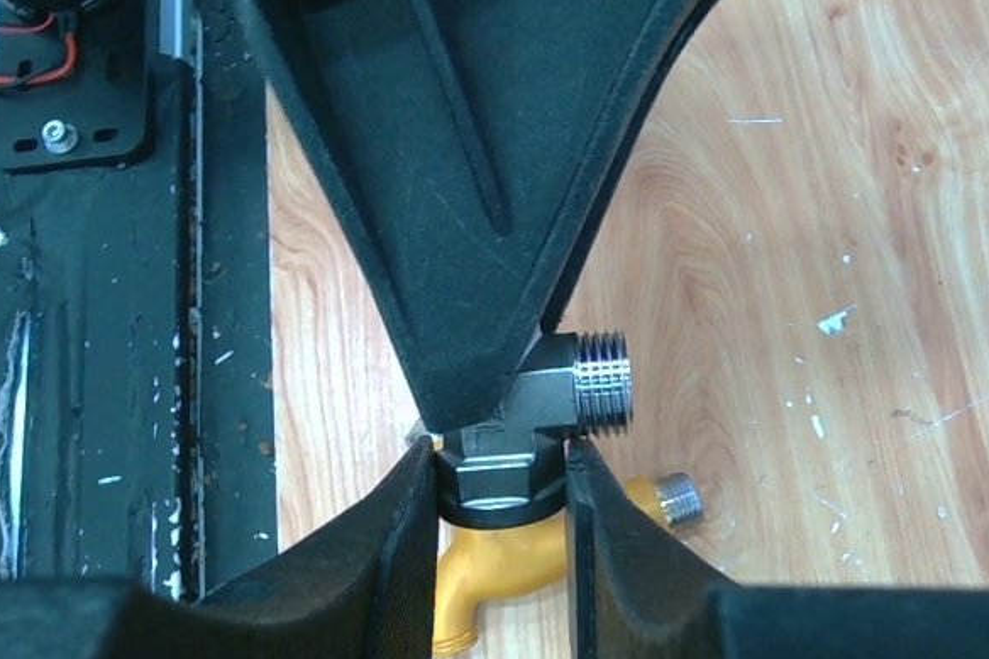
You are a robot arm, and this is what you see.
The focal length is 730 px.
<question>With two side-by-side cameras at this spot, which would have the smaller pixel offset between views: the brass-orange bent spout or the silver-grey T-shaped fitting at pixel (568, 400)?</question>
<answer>the brass-orange bent spout</answer>
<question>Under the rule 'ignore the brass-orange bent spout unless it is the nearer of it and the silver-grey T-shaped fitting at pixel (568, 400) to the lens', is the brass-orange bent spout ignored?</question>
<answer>yes</answer>
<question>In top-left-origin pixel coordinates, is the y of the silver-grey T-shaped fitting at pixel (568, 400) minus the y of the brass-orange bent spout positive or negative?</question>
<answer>negative</answer>
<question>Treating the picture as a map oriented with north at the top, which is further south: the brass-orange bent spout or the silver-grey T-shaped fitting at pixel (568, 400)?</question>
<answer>the brass-orange bent spout</answer>
